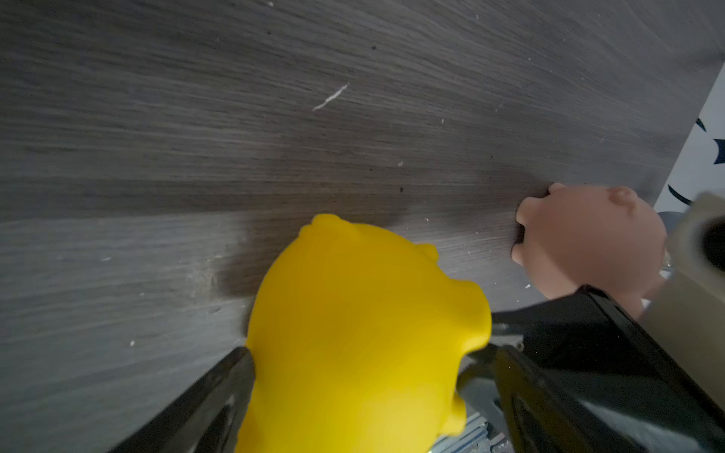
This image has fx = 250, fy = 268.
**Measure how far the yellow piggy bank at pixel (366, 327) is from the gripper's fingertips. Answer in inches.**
0.9

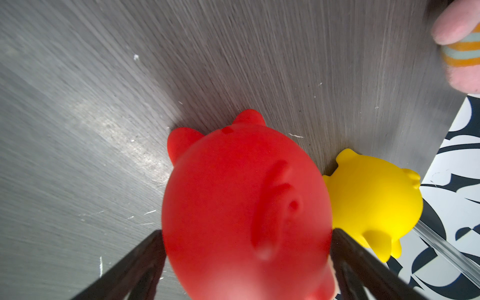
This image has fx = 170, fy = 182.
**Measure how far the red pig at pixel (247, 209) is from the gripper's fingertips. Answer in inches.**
1.4

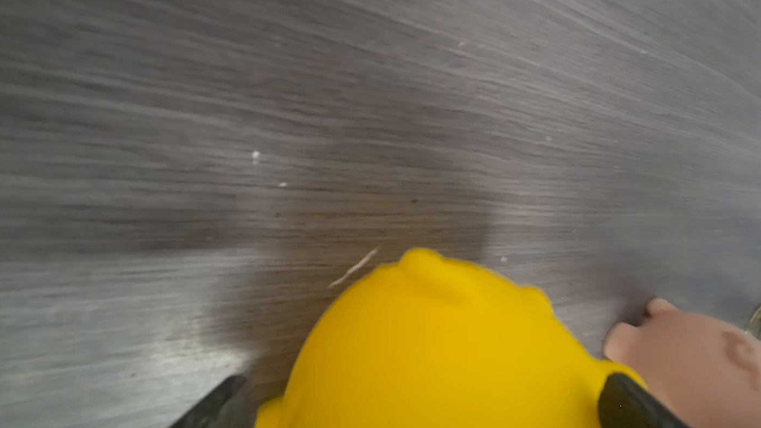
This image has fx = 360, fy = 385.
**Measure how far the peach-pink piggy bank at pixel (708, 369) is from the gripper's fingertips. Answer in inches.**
8.8

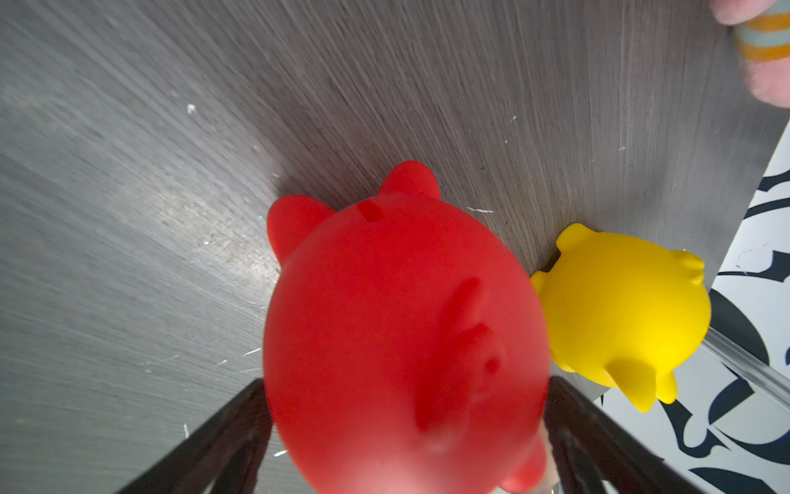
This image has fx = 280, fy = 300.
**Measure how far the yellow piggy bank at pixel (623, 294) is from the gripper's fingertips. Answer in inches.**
6.8

